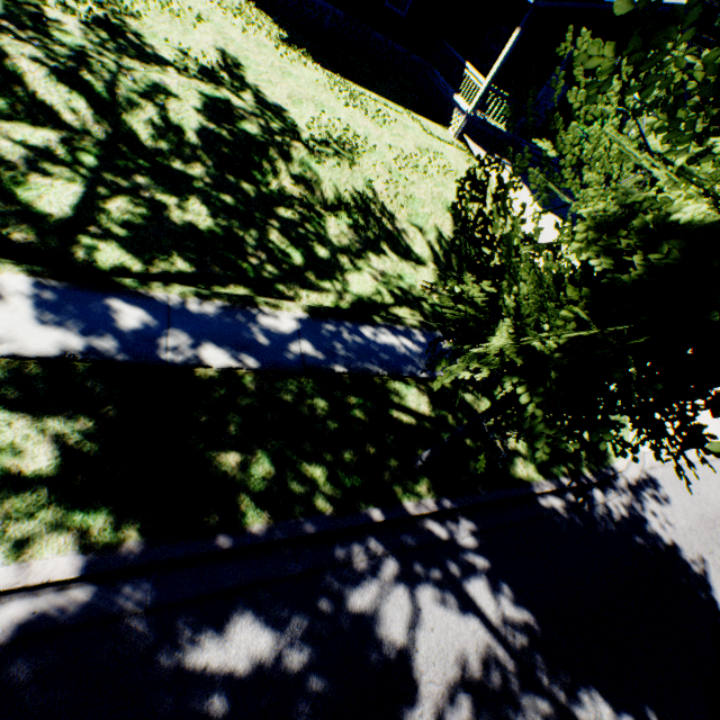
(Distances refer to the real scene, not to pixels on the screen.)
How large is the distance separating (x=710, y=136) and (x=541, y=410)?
1.69 m

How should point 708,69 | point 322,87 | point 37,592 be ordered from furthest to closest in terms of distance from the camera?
point 322,87 > point 37,592 > point 708,69

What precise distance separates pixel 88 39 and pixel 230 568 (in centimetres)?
962

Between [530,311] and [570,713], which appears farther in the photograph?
[570,713]

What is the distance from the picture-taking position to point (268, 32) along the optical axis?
11305 millimetres

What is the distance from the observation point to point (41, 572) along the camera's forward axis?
2863 millimetres

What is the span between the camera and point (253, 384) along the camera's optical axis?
15.4ft

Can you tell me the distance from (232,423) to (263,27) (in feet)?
44.5

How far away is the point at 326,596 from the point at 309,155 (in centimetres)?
838

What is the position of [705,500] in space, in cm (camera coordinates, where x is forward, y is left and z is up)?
(809, -778, -315)

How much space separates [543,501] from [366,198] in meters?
7.26

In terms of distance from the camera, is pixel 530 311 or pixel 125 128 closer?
pixel 530 311

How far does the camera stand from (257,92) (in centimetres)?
866

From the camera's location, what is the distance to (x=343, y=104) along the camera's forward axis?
1055cm

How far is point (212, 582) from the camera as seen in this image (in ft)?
11.1

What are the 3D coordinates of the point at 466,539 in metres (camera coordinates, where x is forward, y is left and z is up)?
(4.86, -1.44, -2.42)

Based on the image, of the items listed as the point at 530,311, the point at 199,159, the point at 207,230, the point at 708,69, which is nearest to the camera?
the point at 708,69

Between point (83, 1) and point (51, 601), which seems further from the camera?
point (83, 1)

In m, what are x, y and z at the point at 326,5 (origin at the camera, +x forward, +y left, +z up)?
(14.27, 1.32, 14.07)

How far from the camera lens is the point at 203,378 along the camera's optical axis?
442 cm

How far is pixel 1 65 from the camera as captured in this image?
564 centimetres

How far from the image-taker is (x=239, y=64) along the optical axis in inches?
355

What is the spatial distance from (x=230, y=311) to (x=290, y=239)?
243 cm
